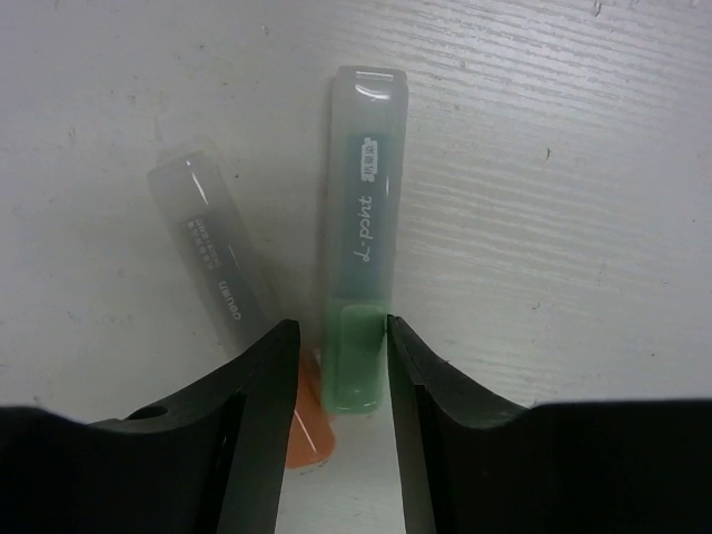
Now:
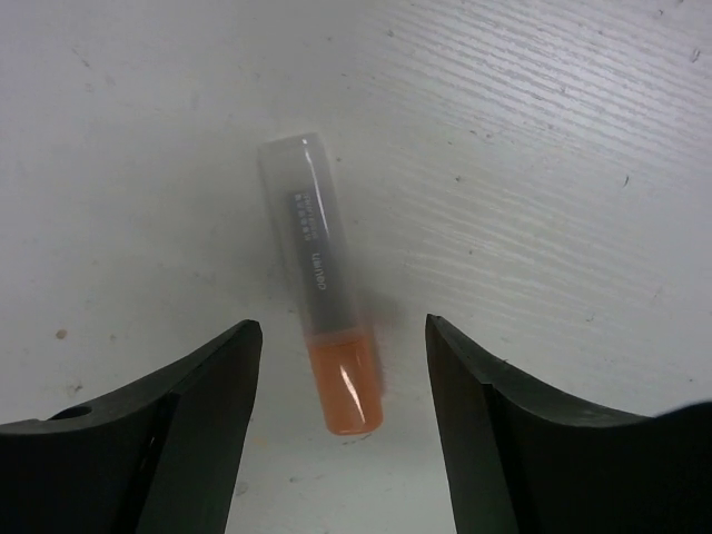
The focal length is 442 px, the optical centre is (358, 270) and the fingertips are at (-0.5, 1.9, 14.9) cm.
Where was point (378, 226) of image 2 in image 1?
[288, 241]
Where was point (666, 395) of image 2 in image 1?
[630, 374]
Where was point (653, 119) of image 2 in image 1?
[565, 83]
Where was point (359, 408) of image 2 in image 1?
[309, 438]
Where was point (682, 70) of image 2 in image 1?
[586, 26]
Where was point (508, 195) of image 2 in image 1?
[424, 187]
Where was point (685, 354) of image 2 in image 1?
[643, 328]
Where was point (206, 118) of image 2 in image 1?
[80, 152]
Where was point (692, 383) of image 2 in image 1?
[654, 357]
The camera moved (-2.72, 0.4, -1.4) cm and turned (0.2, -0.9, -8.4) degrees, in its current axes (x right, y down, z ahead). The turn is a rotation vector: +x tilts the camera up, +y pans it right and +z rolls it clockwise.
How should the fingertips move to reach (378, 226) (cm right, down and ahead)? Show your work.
Match in image 1: (288, 241)
Lens distortion: small
Corrected for the turn = (288, 241) rotated by (-0.2, 0.9, 8.4) degrees = (300, 233)
Disparity in x = 300 − 378 = -78 px
Pixels from centre = 300 − 358 = -58 px
Depth = (focal length × move right − pixels from centre × move ahead) ÷ disparity = (442 × (-2.72) − (-58) × (-1.4)) ÷ (-78) = (-1202.24 − 81.2) ÷ (-78) = -1283.44 ÷ (-78) = 16.5 cm
Right of the camera = (x − centre x) × depth ÷ focal length = (378 − 358) × 16.5 ÷ 442 = 0.7 cm
Down from the camera = (y − centre y) × depth ÷ focal length = (226 − 270) × 16.5 ÷ 442 = -1.6 cm
Offset = (right, down, depth) − fingertips = (0.7, -1.6, 16.5) − (-0.5, 1.9, 14.9) = (1.2, -3.5, 1.6) cm
Between the fingers? no
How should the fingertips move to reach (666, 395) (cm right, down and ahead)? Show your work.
Match in image 1: (630, 374)
Lens distortion: small
Corrected for the turn = (630, 374) rotated by (-0.2, 0.9, 8.4) degrees = (621, 416)
Disparity in x = 621 − 666 = -45 px
Pixels from centre = 621 − 358 = 263 px
Depth = (focal length × move right − pixels from centre × move ahead) ÷ disparity = (442 × (-2.72) − 263 × (-1.4)) ÷ (-45) = (-1202.24 − (-368.2)) ÷ (-45) = -834.04 ÷ (-45) = 18.5 cm
Right of the camera ≈ 13.1 cm
Down from the camera ≈ 5.3 cm
Offset = (right, down, depth) − fingertips = (13.1, 5.3, 18.5) − (-0.5, 1.9, 14.9) = (13.6, 3.4, 3.6) cm
Between the fingers? no
